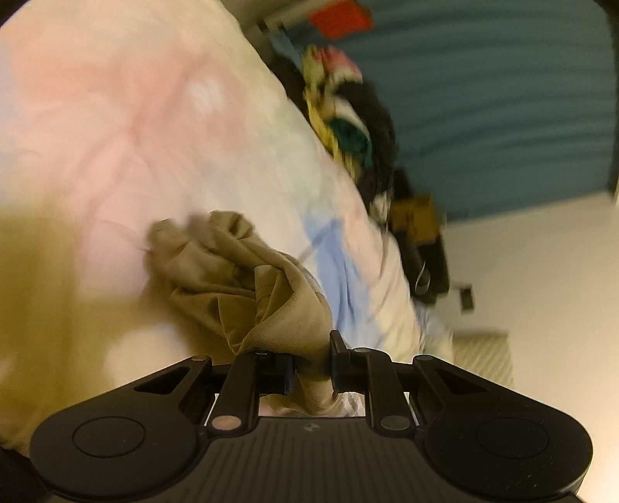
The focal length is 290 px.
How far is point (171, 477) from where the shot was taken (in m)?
0.039

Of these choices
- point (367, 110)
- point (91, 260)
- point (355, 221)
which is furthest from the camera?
point (367, 110)

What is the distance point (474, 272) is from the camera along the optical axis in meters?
1.744

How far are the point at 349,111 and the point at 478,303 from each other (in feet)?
4.535

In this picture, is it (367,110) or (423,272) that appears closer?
(367,110)

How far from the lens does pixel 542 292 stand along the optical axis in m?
1.407

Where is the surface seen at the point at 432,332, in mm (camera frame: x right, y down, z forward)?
(537, 284, 1198)

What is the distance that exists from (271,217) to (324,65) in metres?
1.032

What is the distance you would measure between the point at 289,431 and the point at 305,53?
1413 mm

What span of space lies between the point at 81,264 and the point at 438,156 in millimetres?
1855

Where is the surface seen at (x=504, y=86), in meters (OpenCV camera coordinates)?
(1.060, -1.015, 1.085)

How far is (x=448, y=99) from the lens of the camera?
4.138ft

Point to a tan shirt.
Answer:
(232, 279)

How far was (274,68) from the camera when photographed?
92.1cm

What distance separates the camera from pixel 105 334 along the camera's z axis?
0.562 ft

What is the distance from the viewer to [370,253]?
707 millimetres

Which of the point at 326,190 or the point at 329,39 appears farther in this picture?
the point at 329,39

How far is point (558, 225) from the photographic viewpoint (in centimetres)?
151.9
